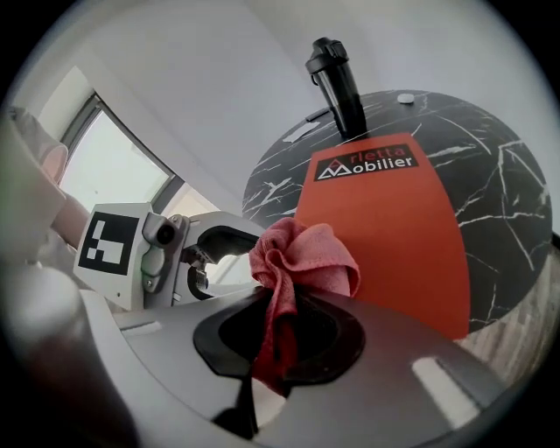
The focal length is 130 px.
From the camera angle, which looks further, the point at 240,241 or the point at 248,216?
the point at 248,216

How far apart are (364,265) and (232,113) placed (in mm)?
777

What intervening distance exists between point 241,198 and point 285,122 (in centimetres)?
50.8

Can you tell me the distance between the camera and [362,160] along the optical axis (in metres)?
0.15

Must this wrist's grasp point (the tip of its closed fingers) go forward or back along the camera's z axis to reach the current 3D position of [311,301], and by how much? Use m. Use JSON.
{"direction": "back", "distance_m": 0.029}

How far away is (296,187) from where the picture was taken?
25.7 centimetres

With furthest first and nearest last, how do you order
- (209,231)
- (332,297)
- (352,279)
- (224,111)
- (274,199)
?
(224,111), (274,199), (209,231), (352,279), (332,297)

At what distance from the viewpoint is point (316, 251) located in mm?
104

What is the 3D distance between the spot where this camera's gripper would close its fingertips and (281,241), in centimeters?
3.8

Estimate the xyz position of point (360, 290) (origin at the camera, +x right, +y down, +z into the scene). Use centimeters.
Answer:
(6.6, 5.6, 9.2)

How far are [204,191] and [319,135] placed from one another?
559mm

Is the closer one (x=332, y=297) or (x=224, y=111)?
(x=332, y=297)

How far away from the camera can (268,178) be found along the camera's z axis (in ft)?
1.14

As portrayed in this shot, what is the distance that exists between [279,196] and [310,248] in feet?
0.60

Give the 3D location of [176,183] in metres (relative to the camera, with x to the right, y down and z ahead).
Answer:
(-0.684, -0.253, 0.714)

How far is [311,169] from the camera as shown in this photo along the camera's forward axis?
20.4 centimetres

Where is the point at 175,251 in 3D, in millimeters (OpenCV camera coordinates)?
(-101, 28, 105)

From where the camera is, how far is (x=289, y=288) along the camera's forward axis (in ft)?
0.31

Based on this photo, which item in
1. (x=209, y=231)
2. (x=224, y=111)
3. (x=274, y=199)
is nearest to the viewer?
(x=209, y=231)

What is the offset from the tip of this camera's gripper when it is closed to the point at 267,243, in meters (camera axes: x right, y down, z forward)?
(-0.005, -0.034, 0.007)

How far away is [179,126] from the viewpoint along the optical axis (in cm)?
41.8

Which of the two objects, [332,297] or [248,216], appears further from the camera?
[248,216]

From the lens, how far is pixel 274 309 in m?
0.09

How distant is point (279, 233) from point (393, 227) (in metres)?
0.10

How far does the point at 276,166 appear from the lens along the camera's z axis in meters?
0.37

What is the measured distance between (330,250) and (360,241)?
3.1 centimetres

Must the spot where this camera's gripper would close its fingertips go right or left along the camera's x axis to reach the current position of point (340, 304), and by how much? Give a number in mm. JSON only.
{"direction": "right", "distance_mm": 43}
